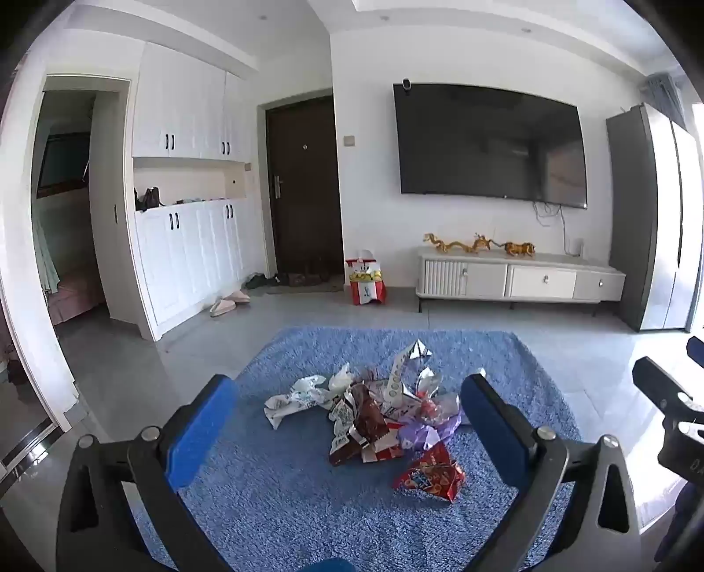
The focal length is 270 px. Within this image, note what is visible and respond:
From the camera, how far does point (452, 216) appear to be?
182.5cm

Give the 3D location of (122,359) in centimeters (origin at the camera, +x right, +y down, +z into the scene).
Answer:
(-163.6, 45.2, 140.9)

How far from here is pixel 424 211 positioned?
187.3 cm

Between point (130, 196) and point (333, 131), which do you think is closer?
point (130, 196)

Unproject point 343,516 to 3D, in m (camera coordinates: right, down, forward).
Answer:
(-0.005, 0.241, 0.225)

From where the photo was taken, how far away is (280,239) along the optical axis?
296.8 cm

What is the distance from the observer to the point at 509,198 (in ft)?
5.373

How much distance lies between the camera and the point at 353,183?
1.966 m

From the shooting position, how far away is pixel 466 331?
590 mm

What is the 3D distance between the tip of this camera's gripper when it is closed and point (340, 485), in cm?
23.4

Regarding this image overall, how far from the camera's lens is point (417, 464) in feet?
0.795

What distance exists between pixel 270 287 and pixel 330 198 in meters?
1.091

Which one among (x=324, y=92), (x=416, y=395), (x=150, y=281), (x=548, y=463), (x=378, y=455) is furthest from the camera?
(x=324, y=92)

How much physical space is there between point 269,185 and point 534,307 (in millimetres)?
2872

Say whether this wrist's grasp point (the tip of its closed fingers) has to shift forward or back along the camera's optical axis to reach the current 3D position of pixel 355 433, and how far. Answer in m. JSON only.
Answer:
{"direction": "forward", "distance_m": 0.168}

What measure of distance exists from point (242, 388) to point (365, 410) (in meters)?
0.263

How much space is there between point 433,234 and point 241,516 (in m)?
1.981

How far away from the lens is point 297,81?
2.035 meters

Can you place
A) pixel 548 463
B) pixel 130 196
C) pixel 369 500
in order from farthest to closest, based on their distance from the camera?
pixel 130 196 → pixel 369 500 → pixel 548 463

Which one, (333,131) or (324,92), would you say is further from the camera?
(333,131)

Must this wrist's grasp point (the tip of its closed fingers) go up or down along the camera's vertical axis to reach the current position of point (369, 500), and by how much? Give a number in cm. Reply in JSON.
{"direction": "down", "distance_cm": 19.7}

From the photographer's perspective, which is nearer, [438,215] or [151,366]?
[151,366]

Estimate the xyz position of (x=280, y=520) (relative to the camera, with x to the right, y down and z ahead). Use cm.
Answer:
(-7.5, 24.7, 21.6)

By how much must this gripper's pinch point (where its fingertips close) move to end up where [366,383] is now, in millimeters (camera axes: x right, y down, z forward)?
(29, 104, 288)

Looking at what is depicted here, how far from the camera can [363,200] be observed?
1.989 metres

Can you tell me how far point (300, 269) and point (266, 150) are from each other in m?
1.435

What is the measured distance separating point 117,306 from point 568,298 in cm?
362.7
